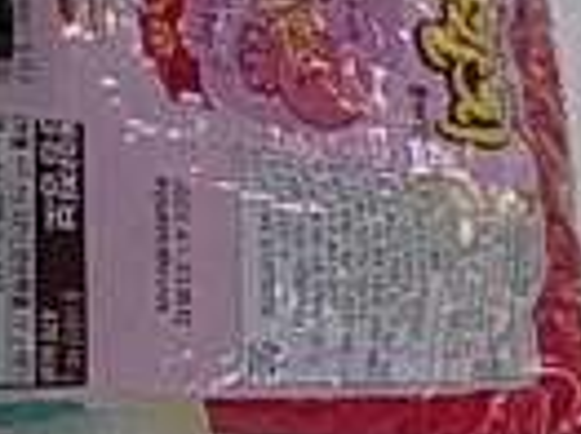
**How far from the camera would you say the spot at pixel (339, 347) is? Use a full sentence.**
In camera coordinates, the spot at pixel (339, 347) has a depth of 23.0 centimeters.

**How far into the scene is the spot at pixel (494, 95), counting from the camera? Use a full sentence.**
From the lens, the spot at pixel (494, 95) is about 27.9 centimeters away.

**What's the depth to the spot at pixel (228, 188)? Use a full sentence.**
The spot at pixel (228, 188) lies at roughly 22.2 centimeters from the camera.

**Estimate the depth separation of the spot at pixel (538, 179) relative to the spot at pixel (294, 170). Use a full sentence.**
Subtracting the depth of the spot at pixel (294, 170) from that of the spot at pixel (538, 179) gives 4.8 centimeters.

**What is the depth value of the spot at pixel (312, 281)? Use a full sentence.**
The photo places the spot at pixel (312, 281) at a depth of 22.7 centimeters.

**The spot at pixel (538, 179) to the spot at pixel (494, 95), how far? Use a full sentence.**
The spot at pixel (494, 95) lies at a distance from the spot at pixel (538, 179) of about 2.8 centimeters.

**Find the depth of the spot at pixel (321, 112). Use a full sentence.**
The spot at pixel (321, 112) lies at roughly 24.6 centimeters from the camera.

